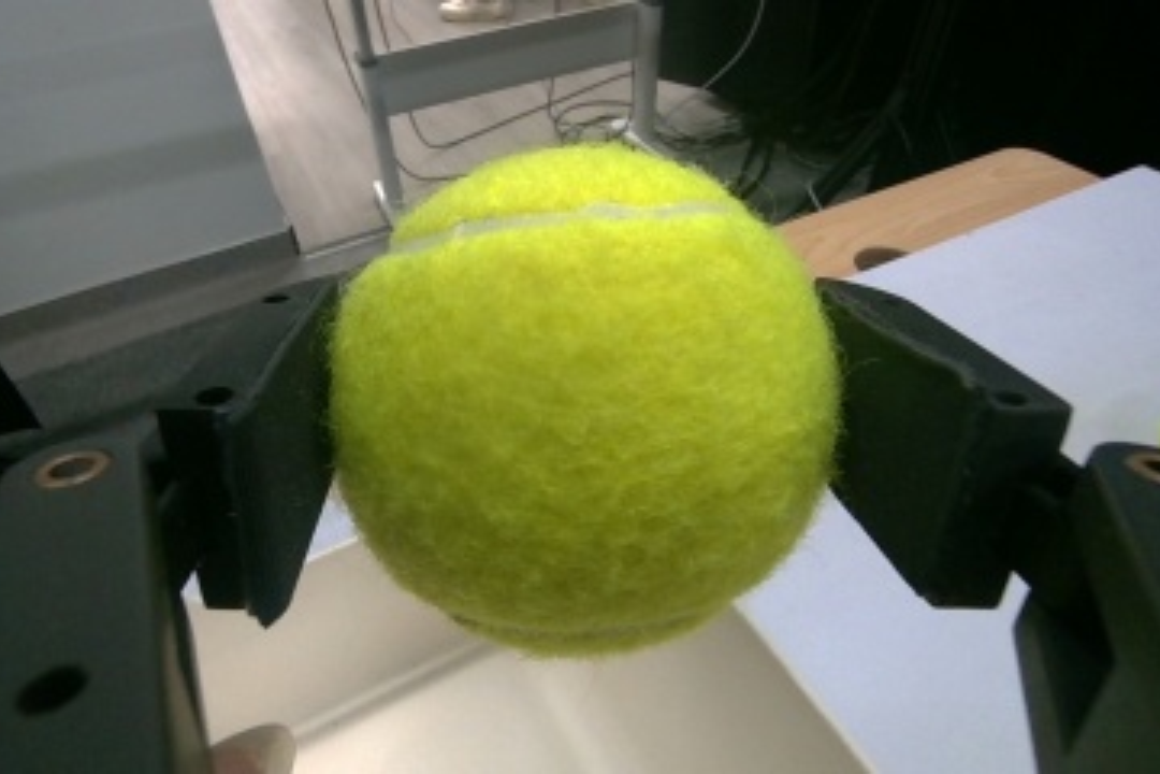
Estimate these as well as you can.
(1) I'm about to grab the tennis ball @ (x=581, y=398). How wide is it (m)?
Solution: 0.067m.
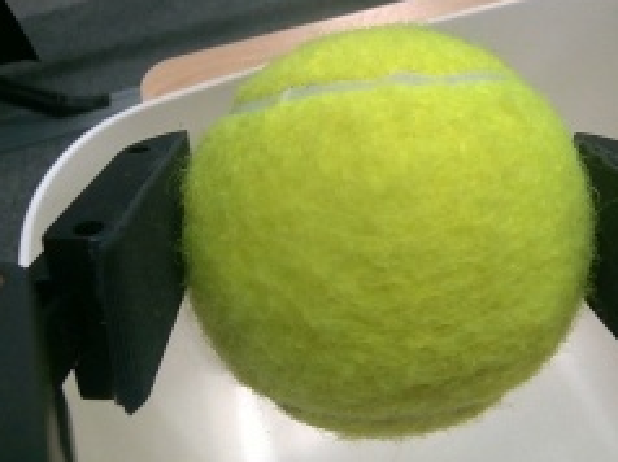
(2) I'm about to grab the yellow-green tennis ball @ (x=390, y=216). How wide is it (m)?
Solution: 0.067m.
